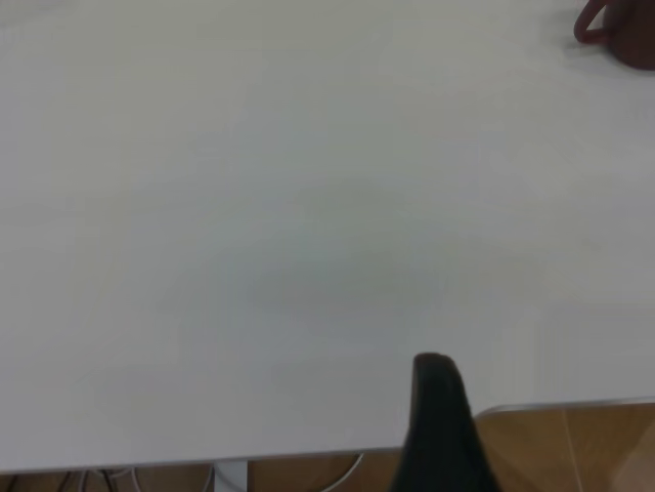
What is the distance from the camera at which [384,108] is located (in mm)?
567

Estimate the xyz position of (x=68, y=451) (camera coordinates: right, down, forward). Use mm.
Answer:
(-187, 139, 444)

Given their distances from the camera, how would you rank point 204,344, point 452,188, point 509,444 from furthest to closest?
point 509,444
point 452,188
point 204,344

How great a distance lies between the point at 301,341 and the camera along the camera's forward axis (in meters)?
0.472

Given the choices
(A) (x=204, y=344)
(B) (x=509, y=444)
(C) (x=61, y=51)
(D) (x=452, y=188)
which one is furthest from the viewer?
(B) (x=509, y=444)

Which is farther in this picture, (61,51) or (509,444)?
(509,444)

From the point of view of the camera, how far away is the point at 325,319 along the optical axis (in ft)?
1.575

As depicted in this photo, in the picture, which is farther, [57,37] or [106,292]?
[57,37]

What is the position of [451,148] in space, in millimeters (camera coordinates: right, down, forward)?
(102, -92, 547)

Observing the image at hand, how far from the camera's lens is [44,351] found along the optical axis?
18.64 inches

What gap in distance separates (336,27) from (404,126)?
5.25 inches

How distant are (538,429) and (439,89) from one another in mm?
880

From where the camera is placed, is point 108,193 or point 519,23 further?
point 519,23

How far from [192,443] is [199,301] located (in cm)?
10.5

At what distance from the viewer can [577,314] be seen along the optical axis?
18.89 inches

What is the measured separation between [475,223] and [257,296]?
0.613 feet

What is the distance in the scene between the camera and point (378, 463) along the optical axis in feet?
3.570

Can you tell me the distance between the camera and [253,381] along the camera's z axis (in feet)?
1.511

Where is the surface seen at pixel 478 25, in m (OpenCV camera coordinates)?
(0.139, -0.220, 0.610)

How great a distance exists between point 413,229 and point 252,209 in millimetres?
135

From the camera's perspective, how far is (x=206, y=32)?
610 millimetres

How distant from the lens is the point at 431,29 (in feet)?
1.994

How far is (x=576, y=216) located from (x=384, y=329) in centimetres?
18.7
